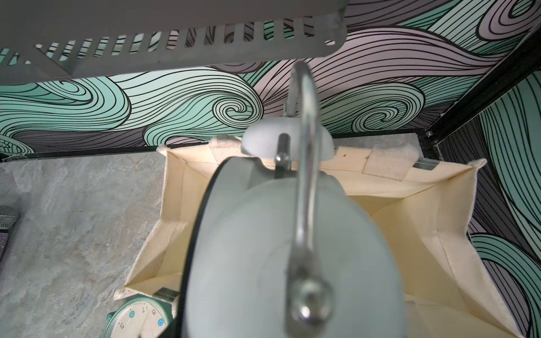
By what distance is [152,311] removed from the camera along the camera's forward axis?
334mm

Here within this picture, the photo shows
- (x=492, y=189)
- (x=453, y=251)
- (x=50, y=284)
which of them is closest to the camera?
(x=453, y=251)

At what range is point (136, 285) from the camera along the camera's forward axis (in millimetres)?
157

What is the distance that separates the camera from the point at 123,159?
48.6 cm

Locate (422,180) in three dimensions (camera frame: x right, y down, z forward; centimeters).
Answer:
(14.2, 1.2, 18.4)

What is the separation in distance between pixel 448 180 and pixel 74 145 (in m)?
0.779

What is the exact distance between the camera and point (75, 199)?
17.77 inches

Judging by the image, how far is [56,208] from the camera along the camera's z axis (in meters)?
0.446

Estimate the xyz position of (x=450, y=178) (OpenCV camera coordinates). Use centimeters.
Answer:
(16.0, 1.0, 17.4)

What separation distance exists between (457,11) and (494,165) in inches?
9.94

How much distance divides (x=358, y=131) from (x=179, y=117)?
438 millimetres

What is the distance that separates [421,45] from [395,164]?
248 mm

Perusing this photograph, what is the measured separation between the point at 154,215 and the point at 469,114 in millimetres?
687

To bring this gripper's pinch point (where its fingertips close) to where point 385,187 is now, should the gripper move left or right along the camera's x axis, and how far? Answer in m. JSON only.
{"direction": "right", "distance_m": 0.119}

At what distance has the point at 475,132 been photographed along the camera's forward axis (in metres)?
0.365

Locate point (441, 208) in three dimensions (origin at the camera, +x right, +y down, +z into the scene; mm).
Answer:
(160, 37, 184)

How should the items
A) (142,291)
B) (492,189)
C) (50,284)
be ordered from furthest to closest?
(50,284), (492,189), (142,291)

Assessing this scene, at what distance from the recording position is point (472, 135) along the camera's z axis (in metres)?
0.371

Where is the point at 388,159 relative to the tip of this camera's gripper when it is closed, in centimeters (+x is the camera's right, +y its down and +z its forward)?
(10.2, -5.7, 7.6)

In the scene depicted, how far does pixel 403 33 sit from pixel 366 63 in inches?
2.36

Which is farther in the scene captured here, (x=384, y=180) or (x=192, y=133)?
(x=192, y=133)

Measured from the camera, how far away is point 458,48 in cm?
30.3

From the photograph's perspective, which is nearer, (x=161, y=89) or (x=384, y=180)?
(x=384, y=180)

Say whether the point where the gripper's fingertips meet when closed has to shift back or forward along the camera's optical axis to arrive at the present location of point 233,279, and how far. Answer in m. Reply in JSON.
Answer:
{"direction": "back", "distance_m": 0.035}

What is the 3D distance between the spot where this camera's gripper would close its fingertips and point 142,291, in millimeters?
128

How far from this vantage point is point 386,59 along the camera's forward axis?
32.0 cm

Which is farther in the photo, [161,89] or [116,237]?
[116,237]
